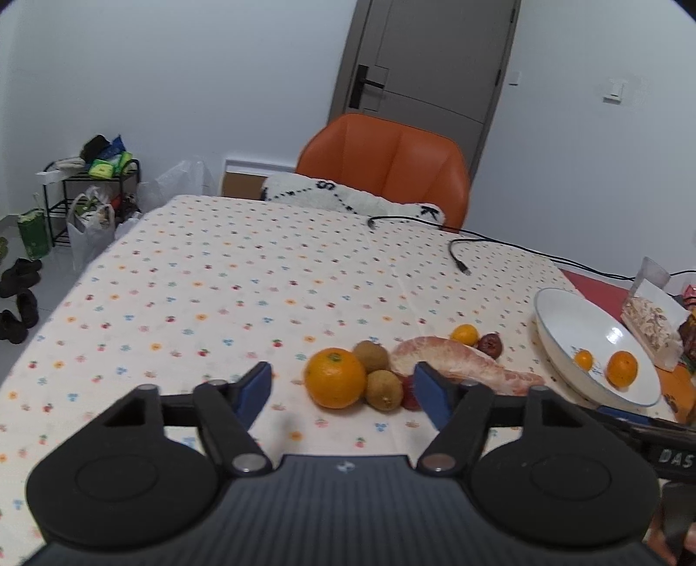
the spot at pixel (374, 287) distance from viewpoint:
34.3 centimetres
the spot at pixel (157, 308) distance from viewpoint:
23.9 centimetres
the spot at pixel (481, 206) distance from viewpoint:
164.2 centimetres
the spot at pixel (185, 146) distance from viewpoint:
145.6 centimetres
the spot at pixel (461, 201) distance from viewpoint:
78.5 centimetres
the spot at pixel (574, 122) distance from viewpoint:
94.3 centimetres
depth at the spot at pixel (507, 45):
126.5 centimetres
